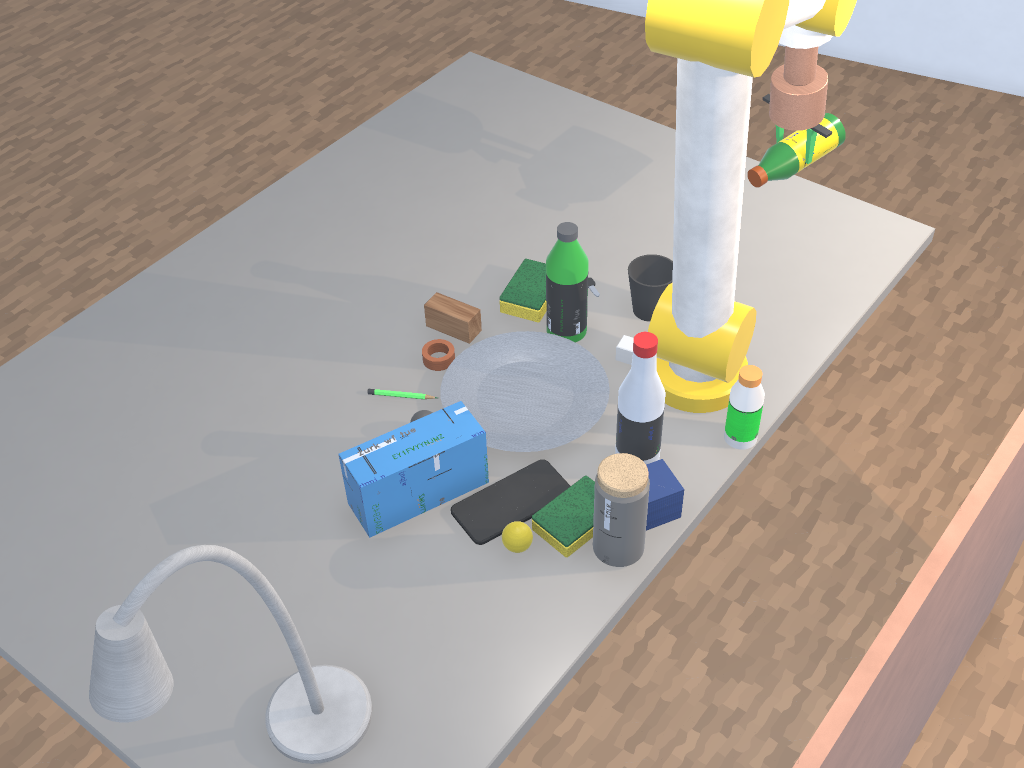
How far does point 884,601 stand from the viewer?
245.0 centimetres

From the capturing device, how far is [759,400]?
62.42 inches

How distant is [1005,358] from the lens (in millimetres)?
2936

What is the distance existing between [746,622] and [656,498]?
1.01 metres

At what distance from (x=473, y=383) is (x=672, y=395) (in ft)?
0.94

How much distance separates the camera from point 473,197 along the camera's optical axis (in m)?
2.07

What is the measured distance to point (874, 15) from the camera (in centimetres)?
379.4

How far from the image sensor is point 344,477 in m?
1.55

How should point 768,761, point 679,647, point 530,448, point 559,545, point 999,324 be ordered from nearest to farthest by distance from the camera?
point 559,545 < point 530,448 < point 768,761 < point 679,647 < point 999,324

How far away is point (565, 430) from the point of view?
65.50 inches

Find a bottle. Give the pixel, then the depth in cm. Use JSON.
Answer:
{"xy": [795, 153], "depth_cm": 178.2}

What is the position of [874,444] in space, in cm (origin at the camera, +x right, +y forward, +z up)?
(83.2, 275.1, -13.9)

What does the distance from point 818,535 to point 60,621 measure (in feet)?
5.37

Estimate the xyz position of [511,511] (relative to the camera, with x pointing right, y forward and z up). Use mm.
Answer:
(-1, 1570, -167)

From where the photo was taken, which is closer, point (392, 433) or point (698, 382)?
point (392, 433)

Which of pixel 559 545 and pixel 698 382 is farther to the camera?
pixel 698 382

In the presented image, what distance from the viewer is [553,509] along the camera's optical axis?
1.54 meters

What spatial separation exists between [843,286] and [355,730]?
1031 mm

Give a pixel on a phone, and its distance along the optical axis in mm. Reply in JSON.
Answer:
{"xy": [508, 501], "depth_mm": 1582}
